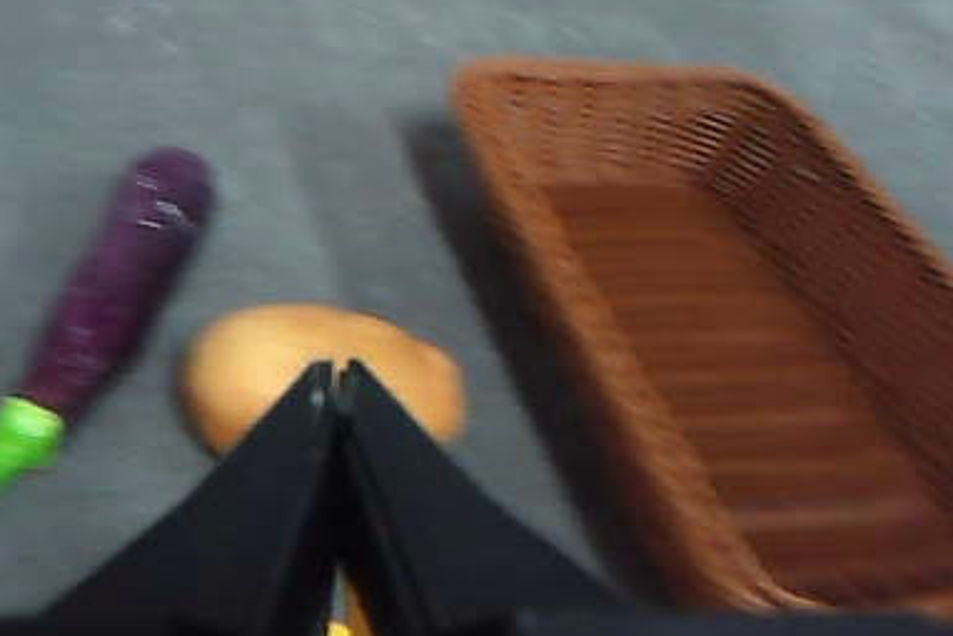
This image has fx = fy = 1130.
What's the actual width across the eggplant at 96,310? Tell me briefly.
That'd be about 33 mm.
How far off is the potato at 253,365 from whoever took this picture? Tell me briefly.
The camera is 363 mm from the potato at 253,365.
